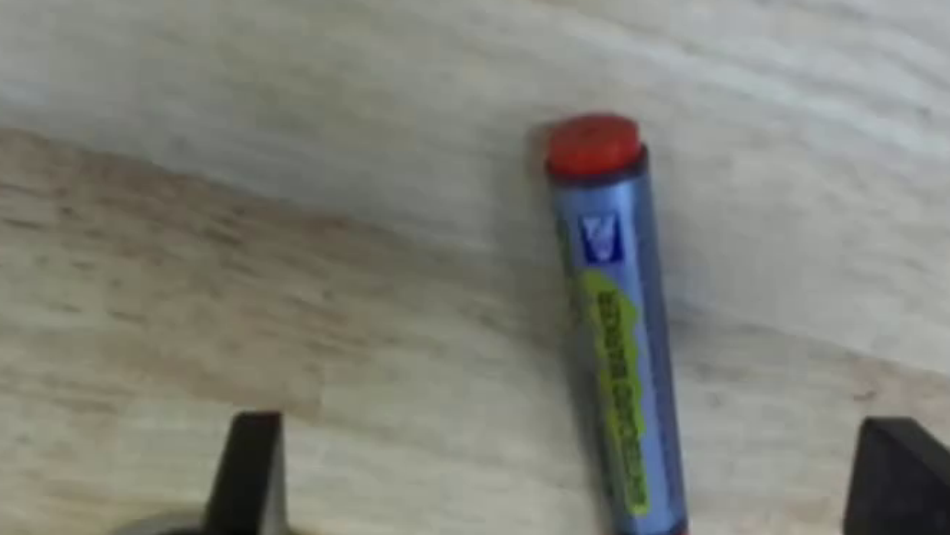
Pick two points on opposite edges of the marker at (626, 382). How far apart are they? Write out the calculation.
Physical size ≈ 1.7 cm
Edge pixels: (589, 389), (671, 375)
Apparent size = √((671 − 589)² + (389 − 375)²) = 83 px
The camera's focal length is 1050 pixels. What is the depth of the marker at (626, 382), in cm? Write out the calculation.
Depth = focal length × physical size / apparent size = 1050 × 1.7 / 83 = 21.5 cm
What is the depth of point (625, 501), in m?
0.237
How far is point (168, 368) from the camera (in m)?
0.241
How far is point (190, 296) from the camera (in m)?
0.232
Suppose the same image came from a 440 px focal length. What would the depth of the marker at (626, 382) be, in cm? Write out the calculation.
Depth = focal length × physical size / apparent size = 440 × 1.7 / 83 = 9.0 cm
